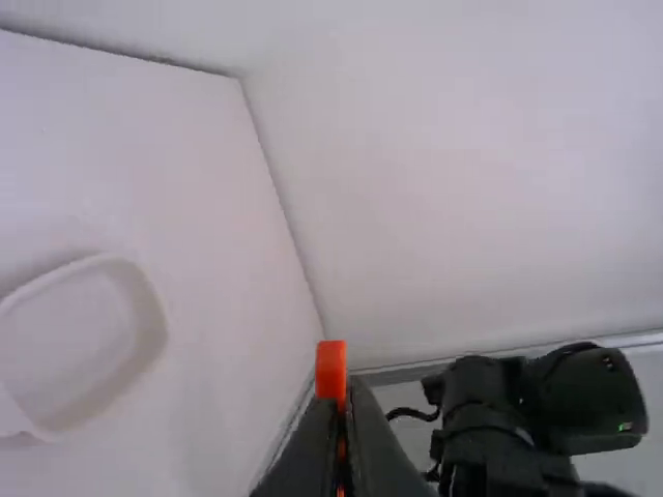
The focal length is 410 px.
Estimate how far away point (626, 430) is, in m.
0.240
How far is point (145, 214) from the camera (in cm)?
55.5
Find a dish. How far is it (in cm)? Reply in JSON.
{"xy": [78, 342], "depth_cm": 42.1}
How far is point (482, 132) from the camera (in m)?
0.815
